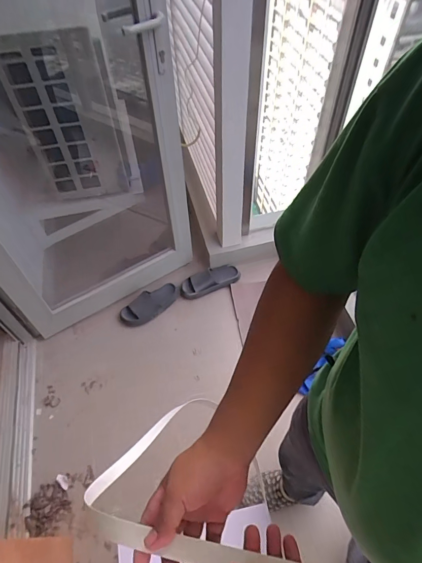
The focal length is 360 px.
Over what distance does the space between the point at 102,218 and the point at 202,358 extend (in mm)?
756

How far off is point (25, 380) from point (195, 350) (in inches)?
26.01

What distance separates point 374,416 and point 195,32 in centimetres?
201.0

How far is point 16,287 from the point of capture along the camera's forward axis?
4.209ft

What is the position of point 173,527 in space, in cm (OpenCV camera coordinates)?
(-4.0, 26.2, 37.9)

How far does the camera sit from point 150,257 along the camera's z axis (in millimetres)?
1539

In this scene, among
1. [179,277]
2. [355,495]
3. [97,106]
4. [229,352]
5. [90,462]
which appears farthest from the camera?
[97,106]

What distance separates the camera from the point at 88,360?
143.4 cm

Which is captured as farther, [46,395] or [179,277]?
[179,277]

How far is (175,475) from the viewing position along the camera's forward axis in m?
0.388

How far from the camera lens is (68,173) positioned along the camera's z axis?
139.1cm

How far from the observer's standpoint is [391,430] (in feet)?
0.802

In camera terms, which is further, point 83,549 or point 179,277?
point 179,277

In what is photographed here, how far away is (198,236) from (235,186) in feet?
0.965

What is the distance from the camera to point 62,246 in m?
1.688

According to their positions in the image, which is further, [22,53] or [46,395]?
[46,395]

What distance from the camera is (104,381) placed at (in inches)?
55.28

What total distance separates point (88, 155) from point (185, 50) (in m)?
0.659

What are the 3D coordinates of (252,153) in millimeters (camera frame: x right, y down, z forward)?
(159, -485, 1355)

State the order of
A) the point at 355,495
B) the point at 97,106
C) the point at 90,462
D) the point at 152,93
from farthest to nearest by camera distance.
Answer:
the point at 97,106, the point at 90,462, the point at 152,93, the point at 355,495

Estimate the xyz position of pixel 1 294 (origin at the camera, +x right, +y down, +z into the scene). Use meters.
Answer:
(-0.751, 0.046, 1.279)

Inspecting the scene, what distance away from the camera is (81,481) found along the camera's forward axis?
1205mm

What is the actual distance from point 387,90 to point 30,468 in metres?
1.438
